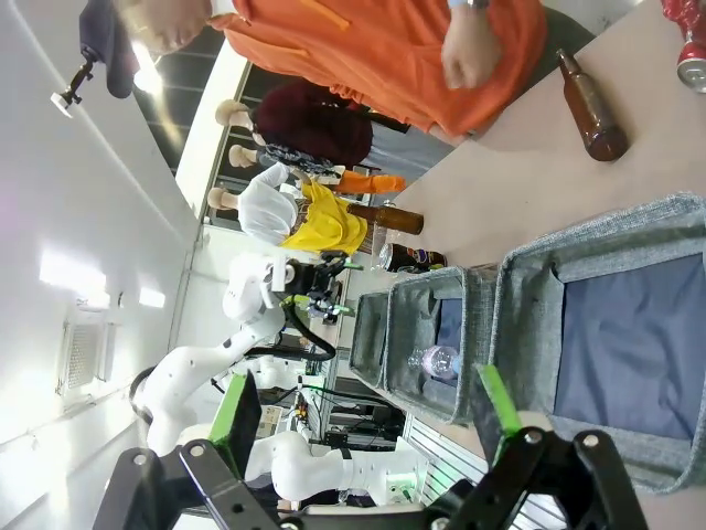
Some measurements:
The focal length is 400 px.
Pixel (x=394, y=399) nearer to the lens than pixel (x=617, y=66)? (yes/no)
No

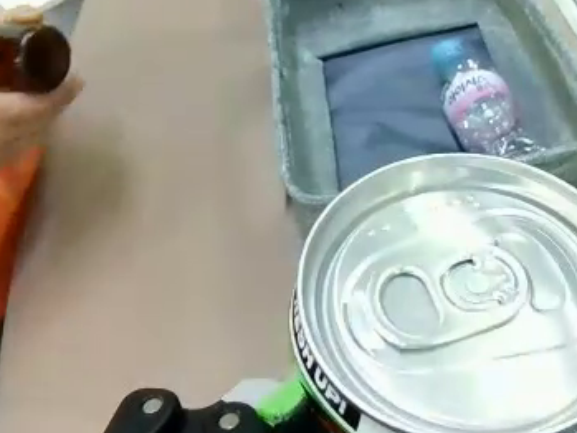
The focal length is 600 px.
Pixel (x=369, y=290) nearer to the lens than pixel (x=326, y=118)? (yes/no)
Yes

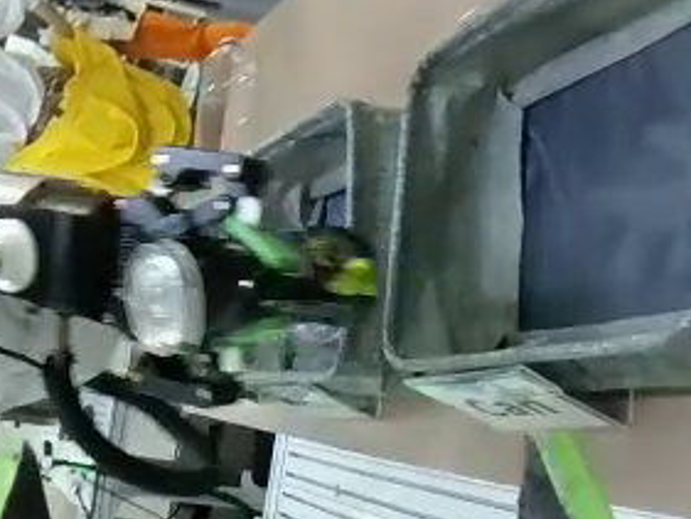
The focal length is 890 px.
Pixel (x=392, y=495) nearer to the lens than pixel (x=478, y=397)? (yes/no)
No

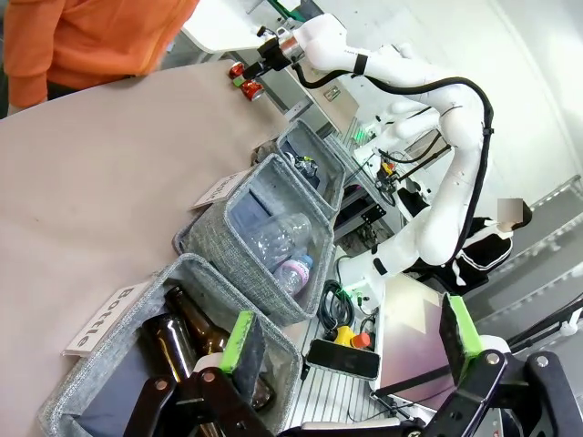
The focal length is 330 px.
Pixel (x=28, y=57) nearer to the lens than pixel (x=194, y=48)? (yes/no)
Yes

